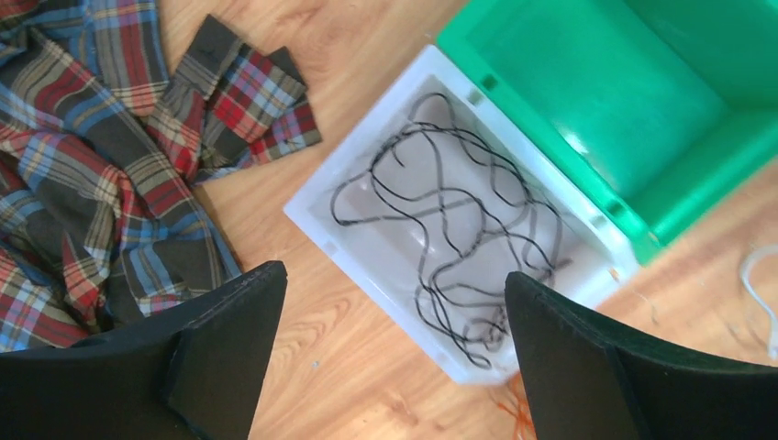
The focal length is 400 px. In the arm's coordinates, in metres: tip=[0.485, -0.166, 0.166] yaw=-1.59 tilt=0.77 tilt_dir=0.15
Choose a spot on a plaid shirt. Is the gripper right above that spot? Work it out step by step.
Plaid shirt: pixel (115, 251)
Where the gripper would land: (427, 228)
Gap right in the picture: about -0.243 m
Gap up in the picture: about -0.026 m
Picture right, in the arm's axes = (cos(yaw), sin(yaw)) = (cos(-1.59), sin(-1.59)) = (-0.019, -1.000)
Picture up, in the arm's axes = (-sin(yaw), cos(yaw)) = (1.000, -0.019)
Move = gap right * picture right + gap up * picture up = -0.243 * (-0.019, -1.000) + (-0.026) * (1.000, -0.019) = (-0.021, 0.243) m
Target = tip + move = (0.485, -0.166) + (-0.021, 0.243) = (0.464, 0.077) m
Distance to move = sqrt((-0.021)^2 + 0.243^2) = 0.244 m
Lined up (within 0.02 m)? 0.244 >= 0.02, so no
